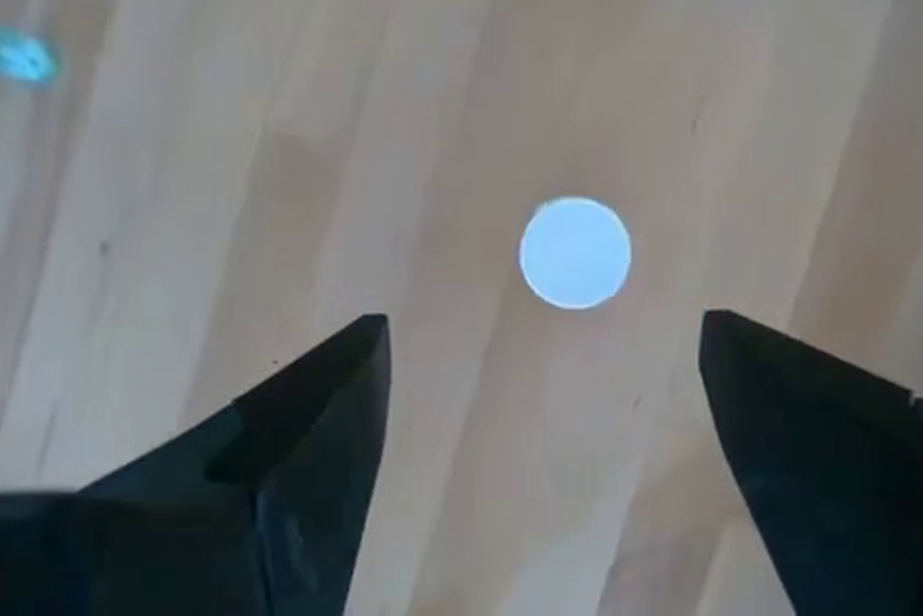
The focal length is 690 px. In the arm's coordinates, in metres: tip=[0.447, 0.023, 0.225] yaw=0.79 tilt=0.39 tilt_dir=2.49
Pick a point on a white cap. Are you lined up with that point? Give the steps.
White cap: pixel (575, 253)
Where the gripper would land: (519, 283)
Offset right in the image ≈ 0.021 m
Offset up in the image ≈ 0.015 m
Image right, in the arm's axes = (cos(yaw), sin(yaw)) = (cos(0.79), sin(0.79)) = (0.704, 0.710)
Image up, in the arm's axes = (-sin(yaw), cos(yaw)) = (-0.710, 0.704)
Move = offset right * image right + offset up * image up = 0.021 * (0.704, 0.710) + 0.015 * (-0.710, 0.704) = (0.004, 0.025) m
Target = tip + move = (0.447, 0.023) + (0.004, 0.025) = (0.451, 0.048) m
Distance to move = sqrt(0.004^2 + 0.025^2) = 0.025 m
Lined up (within 0.02 m)? 0.025 >= 0.02, so no
